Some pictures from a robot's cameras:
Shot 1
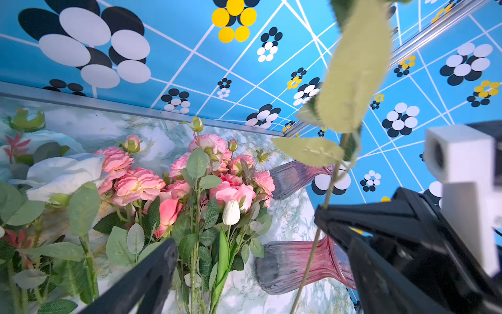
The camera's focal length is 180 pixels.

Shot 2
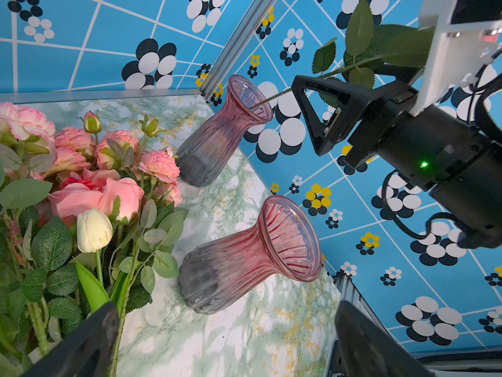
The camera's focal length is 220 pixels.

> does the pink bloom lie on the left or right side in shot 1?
left
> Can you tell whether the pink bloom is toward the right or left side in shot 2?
left
